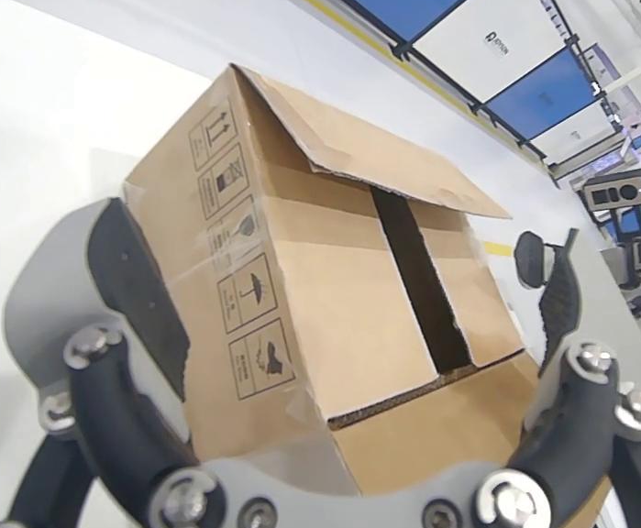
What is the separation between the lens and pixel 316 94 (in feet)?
6.733

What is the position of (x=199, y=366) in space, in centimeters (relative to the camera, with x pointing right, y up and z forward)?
(-7.6, -6.4, 29.1)

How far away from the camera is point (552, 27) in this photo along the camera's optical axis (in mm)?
3267

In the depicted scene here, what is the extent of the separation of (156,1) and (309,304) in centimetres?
168.4

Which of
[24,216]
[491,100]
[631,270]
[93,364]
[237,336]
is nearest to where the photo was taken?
[93,364]

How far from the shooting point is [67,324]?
0.086m

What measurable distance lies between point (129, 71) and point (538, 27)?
383.8cm

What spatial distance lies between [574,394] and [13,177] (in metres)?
0.374

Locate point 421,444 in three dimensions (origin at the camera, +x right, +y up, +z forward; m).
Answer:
(0.057, -0.101, 0.256)

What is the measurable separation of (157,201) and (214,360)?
138 mm

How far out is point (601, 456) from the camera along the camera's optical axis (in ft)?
0.232

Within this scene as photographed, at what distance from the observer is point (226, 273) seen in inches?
10.82

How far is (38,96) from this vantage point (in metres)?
0.357

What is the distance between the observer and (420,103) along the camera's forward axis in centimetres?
312.7

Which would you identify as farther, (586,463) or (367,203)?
(367,203)

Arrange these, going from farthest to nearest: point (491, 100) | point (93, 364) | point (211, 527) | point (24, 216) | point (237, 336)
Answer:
point (491, 100), point (24, 216), point (237, 336), point (93, 364), point (211, 527)

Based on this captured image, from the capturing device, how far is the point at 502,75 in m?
3.752

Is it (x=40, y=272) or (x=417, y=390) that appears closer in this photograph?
(x=40, y=272)

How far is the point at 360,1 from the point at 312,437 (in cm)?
306.4

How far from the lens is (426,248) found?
0.371 m

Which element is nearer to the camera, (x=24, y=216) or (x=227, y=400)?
(x=227, y=400)

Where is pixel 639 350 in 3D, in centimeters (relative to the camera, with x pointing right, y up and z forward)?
(6.6, -1.9, 8.8)

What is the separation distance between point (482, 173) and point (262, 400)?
362.0 cm
